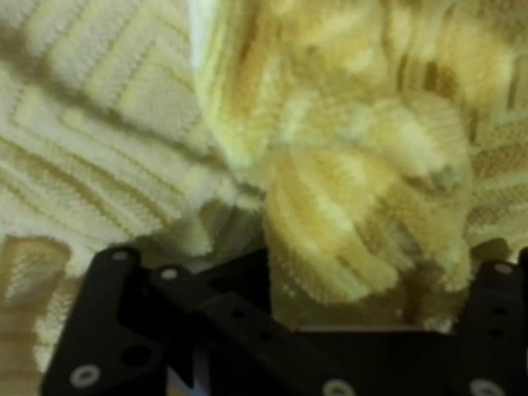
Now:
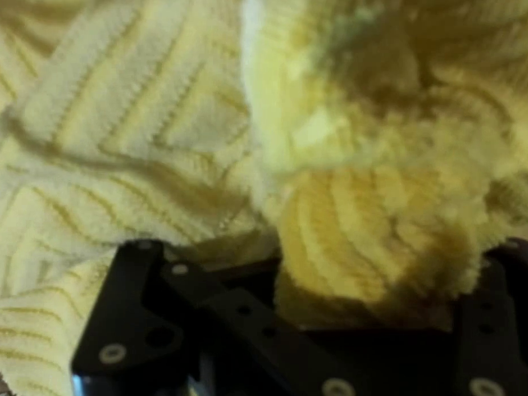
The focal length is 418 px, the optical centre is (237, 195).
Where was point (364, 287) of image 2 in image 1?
moved
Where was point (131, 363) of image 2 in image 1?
on the gripper
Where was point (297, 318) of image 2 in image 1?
on the gripper
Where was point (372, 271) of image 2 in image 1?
moved
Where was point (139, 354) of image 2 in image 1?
on the gripper
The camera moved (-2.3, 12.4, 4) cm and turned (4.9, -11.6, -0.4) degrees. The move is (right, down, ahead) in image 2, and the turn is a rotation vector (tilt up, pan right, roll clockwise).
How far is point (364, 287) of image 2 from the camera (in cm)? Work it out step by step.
Match in image 1: it moved, so can't triangulate
Depth ≈ 9.8 cm
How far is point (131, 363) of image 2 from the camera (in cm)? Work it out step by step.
Match in image 1: it moves with the camera, so can't triangulate
Depth ≈ 8.3 cm
